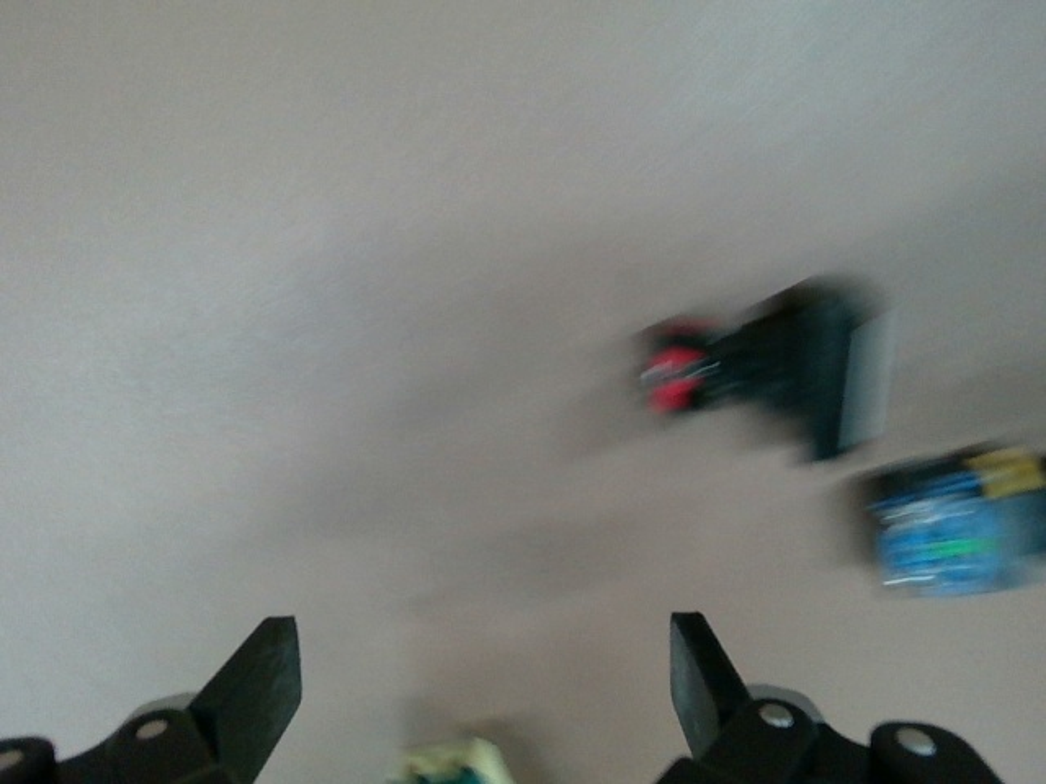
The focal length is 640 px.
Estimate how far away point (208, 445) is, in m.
0.25
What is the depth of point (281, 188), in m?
0.21
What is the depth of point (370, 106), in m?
0.20
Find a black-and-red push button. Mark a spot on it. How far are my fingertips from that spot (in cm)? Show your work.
Where the fingertips would meet: at (485, 624), depth ≈ 16.4 cm
Black-and-red push button: at (768, 366), depth ≈ 18.6 cm
Ahead = object depth - fingertip depth = 18.6 - 16.4 = 2.2 cm
Right of the fingertips ≈ 8.2 cm
Down from the fingertips ≈ -6.8 cm
Straight-line distance = √(ahead² + right² + down²) = √(2.2² + 8.2² + (-6.8)²) = 10.9 cm
